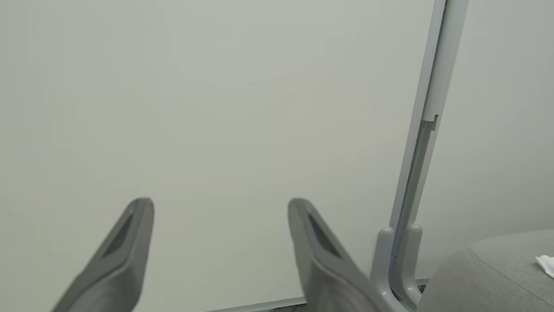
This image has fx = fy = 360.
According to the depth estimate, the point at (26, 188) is 54 centimeters from the camera.
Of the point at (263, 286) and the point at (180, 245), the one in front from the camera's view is the point at (180, 245).
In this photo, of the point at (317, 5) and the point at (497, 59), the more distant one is the point at (497, 59).
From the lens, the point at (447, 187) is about 89 centimeters away.
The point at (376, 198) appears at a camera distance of 82 centimeters.
